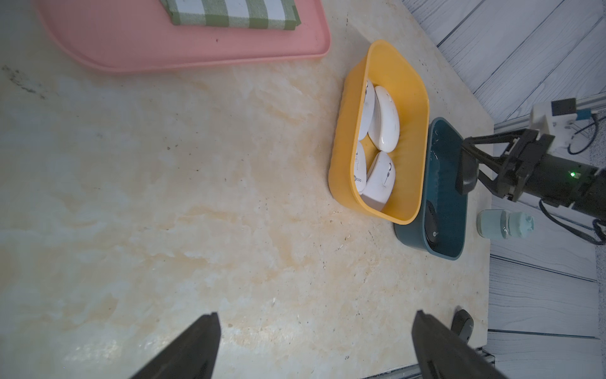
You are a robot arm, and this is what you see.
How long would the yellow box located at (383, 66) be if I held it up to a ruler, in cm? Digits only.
24.1
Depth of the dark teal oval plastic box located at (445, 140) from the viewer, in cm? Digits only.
45.7
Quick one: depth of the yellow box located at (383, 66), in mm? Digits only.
335
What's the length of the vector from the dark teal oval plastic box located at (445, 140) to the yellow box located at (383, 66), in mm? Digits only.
226
